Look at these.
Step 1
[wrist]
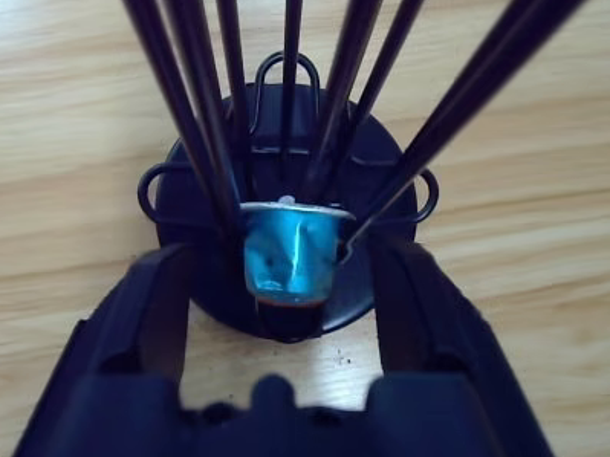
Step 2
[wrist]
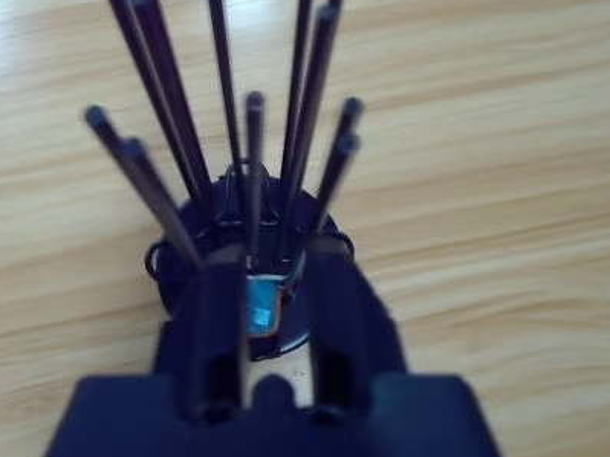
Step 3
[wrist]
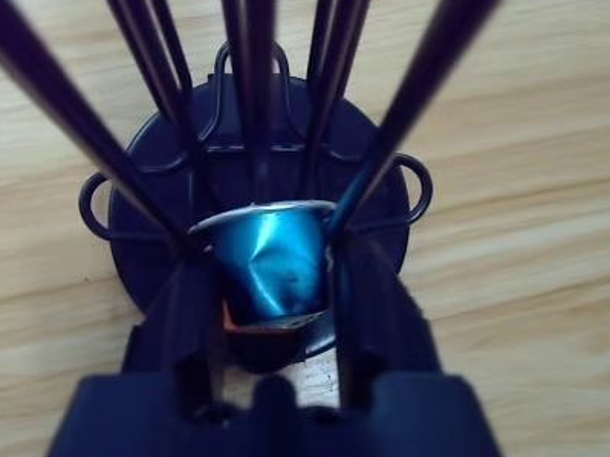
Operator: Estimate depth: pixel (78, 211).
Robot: About 167 mm from the camera.
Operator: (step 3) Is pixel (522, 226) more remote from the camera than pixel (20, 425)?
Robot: Yes.
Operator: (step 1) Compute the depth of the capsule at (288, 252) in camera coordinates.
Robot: 123 mm, roughly.
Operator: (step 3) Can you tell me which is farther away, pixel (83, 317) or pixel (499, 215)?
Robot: pixel (499, 215)
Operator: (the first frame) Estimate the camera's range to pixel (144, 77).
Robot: I'd estimate 209 mm.
